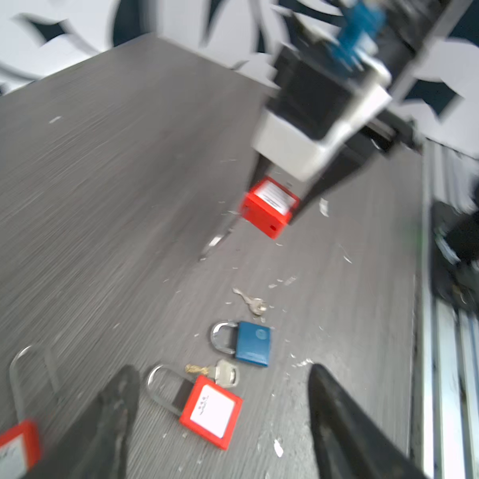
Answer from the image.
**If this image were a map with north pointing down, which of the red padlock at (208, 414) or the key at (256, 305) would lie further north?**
the red padlock

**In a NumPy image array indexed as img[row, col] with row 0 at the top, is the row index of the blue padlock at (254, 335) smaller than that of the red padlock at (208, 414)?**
yes

